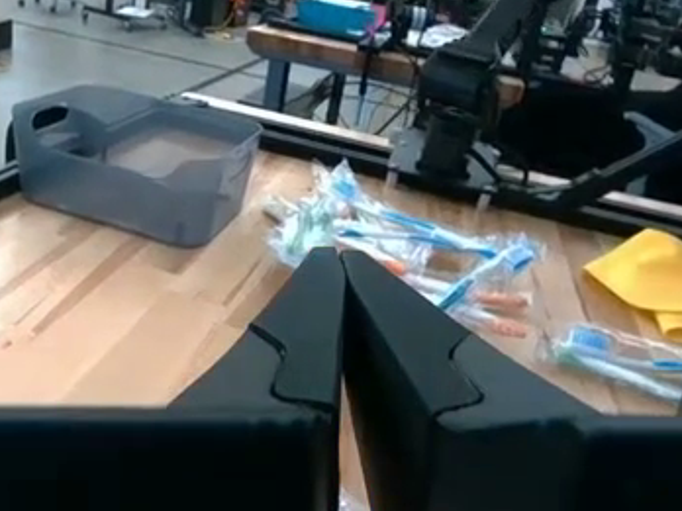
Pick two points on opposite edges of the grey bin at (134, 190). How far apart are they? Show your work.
Actual size: about 20.1 cm
Edges: (13, 132), (243, 189)
Size in the image = sqrt((243 - 13)^2 + (189 - 132)^2) = 237 px
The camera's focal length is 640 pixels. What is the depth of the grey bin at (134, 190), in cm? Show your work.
Depth = focal length * actual size / size in the image = 640 * 20.1 / 237 = 54.3 cm
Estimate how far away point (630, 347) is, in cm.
47.9
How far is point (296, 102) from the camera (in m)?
2.168
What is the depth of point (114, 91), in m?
0.646
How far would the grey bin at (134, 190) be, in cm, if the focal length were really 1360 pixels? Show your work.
Depth = focal length * actual size / size in the image = 1360 * 20.1 / 237 = 115.3 cm
